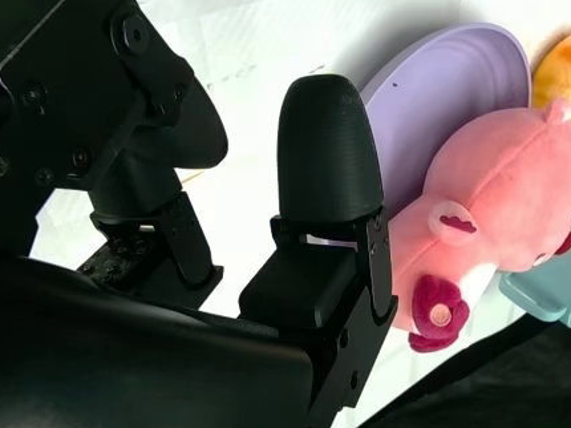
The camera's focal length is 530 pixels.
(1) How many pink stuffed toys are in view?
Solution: There is one pink stuffed toy.
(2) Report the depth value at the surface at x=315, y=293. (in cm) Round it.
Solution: Maybe 11 cm.
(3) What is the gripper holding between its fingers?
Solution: Nothing
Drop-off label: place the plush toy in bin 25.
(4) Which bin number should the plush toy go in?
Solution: Bin 25
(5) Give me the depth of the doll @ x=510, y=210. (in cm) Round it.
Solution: 31 cm.
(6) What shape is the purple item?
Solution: Oval or rounded
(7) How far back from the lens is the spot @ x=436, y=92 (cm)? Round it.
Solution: I'd say 35 cm.
